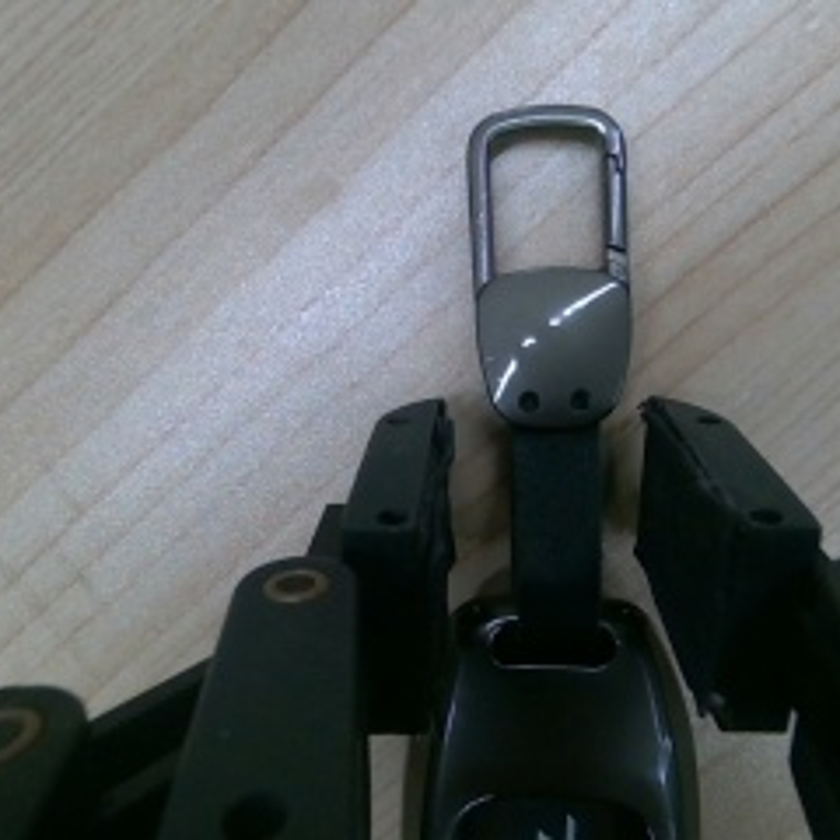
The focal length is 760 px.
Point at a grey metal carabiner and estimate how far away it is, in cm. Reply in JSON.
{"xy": [554, 320], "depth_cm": 8.6}
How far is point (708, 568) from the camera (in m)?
0.074
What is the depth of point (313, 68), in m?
0.105
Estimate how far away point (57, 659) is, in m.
0.118
